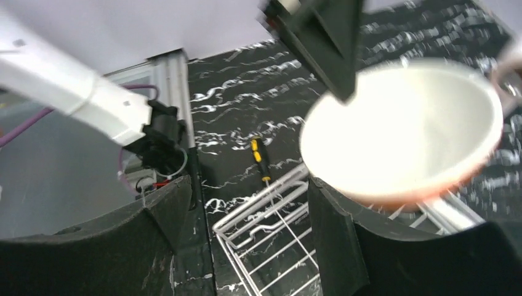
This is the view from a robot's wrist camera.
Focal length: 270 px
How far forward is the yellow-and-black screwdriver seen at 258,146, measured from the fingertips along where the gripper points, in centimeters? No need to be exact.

24

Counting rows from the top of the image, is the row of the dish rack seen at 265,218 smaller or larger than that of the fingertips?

larger

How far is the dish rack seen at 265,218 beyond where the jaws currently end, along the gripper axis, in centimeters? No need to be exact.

12

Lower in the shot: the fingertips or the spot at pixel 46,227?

the spot at pixel 46,227

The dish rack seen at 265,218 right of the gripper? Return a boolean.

true

